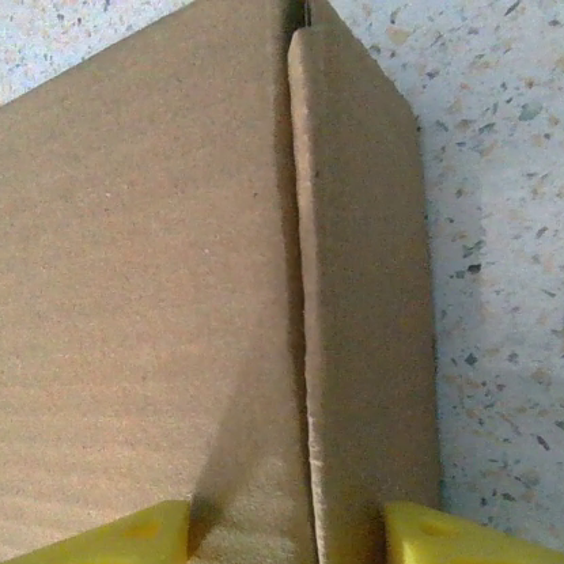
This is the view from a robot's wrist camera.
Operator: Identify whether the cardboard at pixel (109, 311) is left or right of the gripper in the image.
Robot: left
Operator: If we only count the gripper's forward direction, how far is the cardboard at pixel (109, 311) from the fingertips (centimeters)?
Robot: 2.4 centimetres
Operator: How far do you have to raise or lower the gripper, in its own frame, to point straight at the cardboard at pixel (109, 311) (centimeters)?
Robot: up 3.1 centimetres
